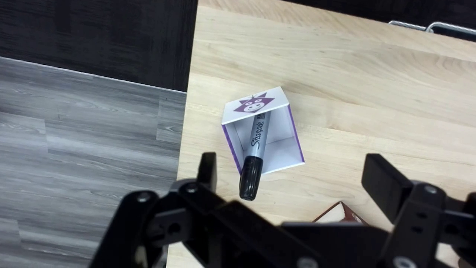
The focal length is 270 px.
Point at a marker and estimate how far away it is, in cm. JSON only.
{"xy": [251, 169], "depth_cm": 31.8}
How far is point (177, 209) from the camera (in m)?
0.111
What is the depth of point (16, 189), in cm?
147.4
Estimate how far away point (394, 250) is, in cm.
7.4
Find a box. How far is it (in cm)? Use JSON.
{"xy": [283, 152], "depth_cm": 36.7}
